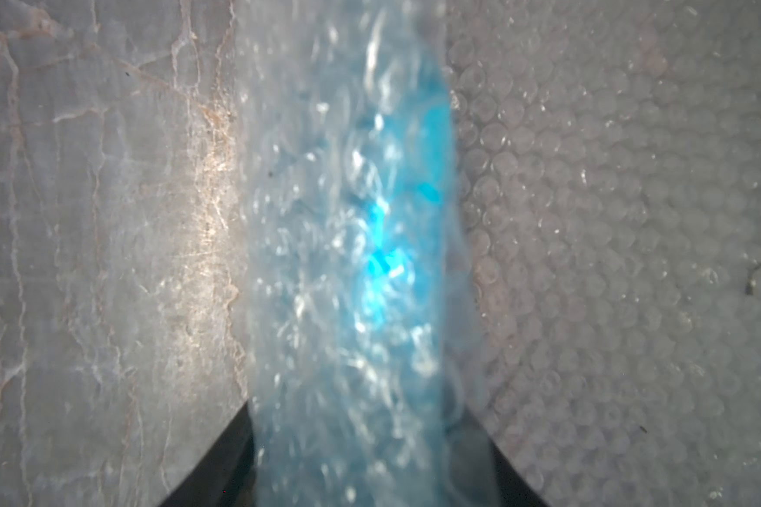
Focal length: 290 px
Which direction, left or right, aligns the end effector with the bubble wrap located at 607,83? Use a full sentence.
To line up with the bubble wrap located at 607,83, the gripper must shift right.
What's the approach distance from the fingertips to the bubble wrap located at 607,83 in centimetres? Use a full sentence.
The gripper's remaining advance to be level with the bubble wrap located at 607,83 is 7.2 cm.
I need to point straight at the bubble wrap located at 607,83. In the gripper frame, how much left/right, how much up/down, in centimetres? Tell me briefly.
It's 10.5 cm right and 8.8 cm up.
